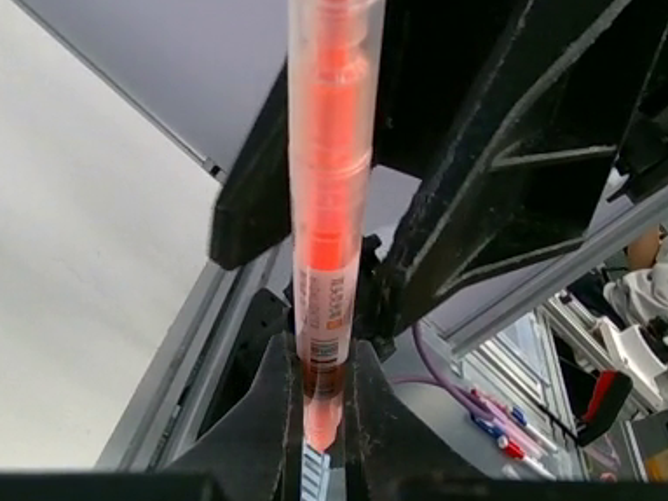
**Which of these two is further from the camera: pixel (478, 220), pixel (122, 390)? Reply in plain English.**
Looks like pixel (122, 390).

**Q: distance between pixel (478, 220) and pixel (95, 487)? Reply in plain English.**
Just about 99mm.

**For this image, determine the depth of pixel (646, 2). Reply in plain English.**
141mm, roughly.

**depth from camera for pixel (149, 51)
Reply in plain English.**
It's about 755mm away.

